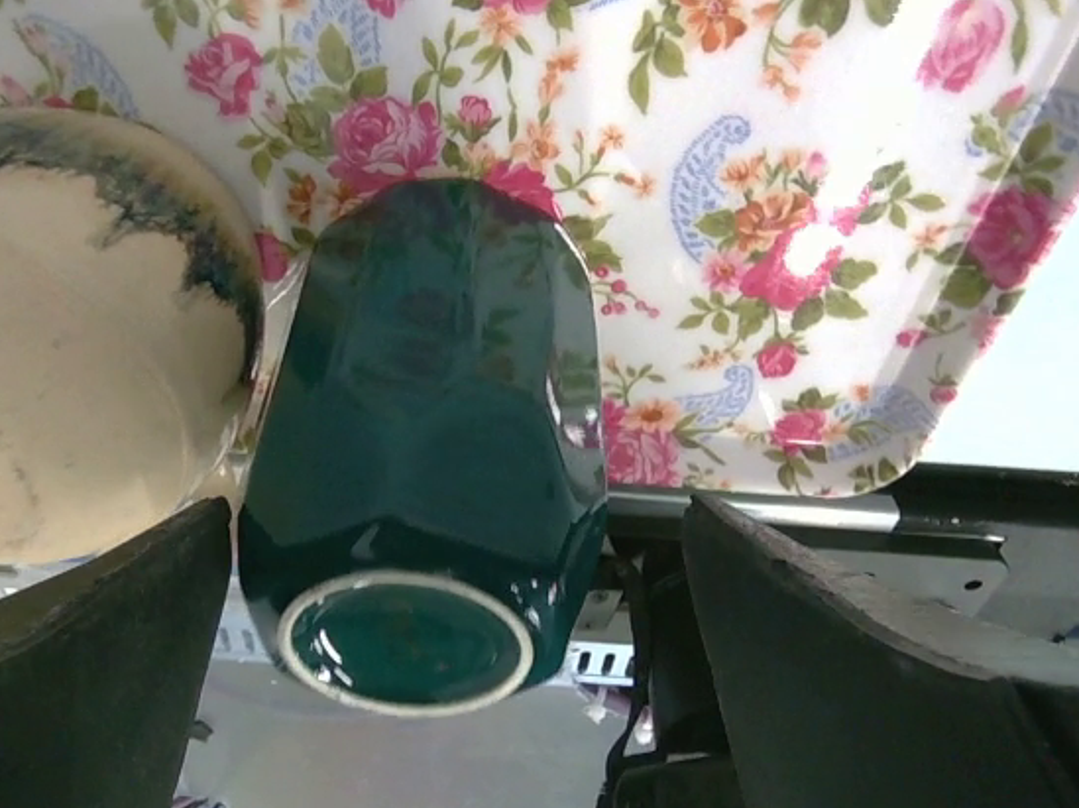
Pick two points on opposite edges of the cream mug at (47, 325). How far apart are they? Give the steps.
Physical size ~ 9.9 cm
Endpoints: (47, 111), (47, 561)
Apparent size = 561 - 111 = 450 px
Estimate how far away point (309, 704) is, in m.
0.392
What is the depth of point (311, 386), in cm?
14.9
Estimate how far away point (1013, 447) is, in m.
0.254
